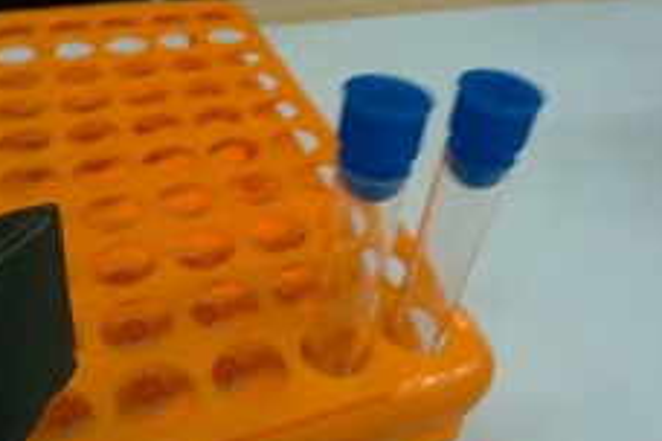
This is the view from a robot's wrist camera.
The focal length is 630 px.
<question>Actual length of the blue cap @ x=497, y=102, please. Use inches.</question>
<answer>1 inch</answer>
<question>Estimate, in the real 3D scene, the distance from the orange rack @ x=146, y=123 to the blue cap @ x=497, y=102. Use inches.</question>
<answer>6 inches</answer>
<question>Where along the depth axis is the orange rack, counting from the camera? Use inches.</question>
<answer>9 inches</answer>
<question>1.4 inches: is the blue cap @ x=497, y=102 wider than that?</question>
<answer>No</answer>
